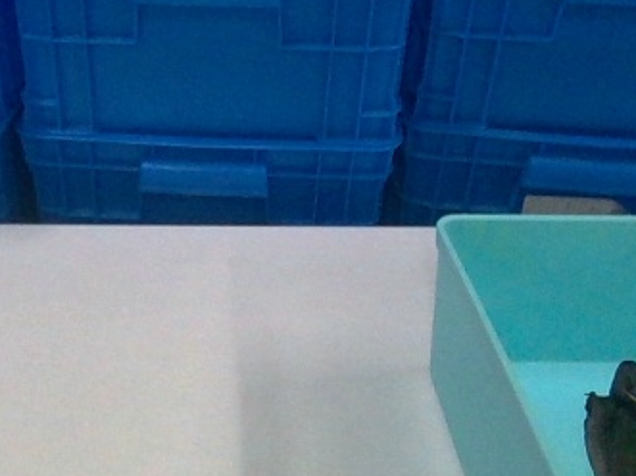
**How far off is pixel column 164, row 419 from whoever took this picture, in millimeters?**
Approx. 431mm

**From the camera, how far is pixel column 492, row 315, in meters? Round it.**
Approx. 0.47m

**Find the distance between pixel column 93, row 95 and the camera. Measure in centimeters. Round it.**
Approx. 59cm

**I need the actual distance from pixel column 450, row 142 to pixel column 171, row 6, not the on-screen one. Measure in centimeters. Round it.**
Approx. 26cm

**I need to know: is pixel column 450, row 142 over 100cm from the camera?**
No

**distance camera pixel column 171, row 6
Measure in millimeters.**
Approx. 556mm

